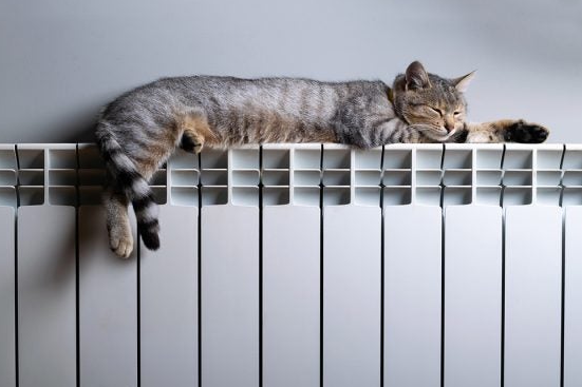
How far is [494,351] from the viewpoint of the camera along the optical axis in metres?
0.92

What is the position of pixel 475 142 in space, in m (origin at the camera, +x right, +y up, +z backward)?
(0.38, 0.10, -1.01)

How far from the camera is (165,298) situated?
0.90m

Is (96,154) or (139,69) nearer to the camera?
(96,154)

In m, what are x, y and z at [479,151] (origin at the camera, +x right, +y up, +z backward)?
(0.36, 0.08, -0.93)

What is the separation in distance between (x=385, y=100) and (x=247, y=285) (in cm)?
50

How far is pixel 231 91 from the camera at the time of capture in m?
1.01

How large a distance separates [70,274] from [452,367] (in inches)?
29.0

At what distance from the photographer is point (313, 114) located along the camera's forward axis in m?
1.03

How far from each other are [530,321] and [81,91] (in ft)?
3.43

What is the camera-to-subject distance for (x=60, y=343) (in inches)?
35.5

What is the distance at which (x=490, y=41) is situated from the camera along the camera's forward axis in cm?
113

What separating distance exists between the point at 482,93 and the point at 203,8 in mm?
665

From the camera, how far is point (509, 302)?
0.92 metres

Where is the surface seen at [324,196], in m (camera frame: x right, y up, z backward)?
(0.06, -0.01, -0.93)

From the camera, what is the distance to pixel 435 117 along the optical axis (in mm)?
1036

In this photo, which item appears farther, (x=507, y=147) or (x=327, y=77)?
(x=327, y=77)

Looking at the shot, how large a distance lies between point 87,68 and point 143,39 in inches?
5.5

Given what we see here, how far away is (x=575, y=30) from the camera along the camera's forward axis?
1.13m

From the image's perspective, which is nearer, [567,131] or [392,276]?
[392,276]

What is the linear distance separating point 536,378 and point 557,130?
21.8 inches
